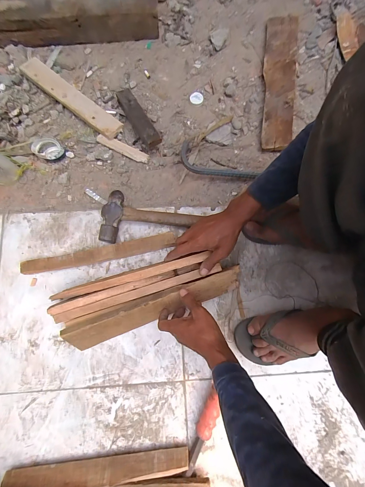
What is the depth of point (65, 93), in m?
0.648
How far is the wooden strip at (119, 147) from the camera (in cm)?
63.2
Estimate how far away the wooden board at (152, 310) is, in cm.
47.0
